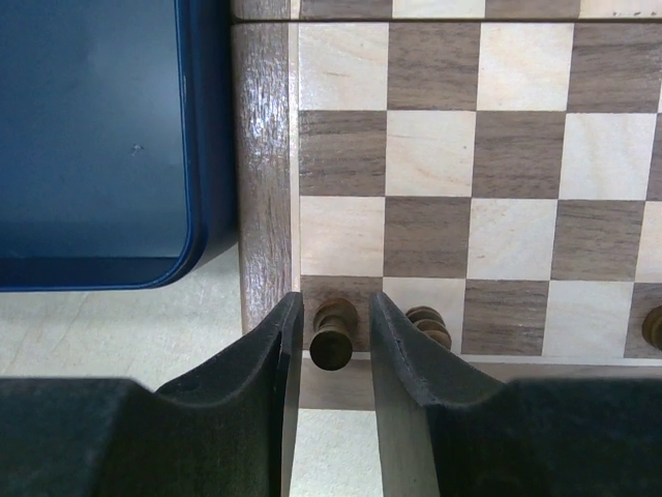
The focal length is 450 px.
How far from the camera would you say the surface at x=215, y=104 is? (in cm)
14.4 cm
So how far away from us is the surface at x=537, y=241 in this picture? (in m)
0.160 m
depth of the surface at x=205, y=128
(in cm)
13.6 cm
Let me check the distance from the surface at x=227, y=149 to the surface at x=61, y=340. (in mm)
128 mm
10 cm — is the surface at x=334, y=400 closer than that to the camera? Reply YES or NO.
NO
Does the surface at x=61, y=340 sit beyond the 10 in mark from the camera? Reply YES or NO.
NO
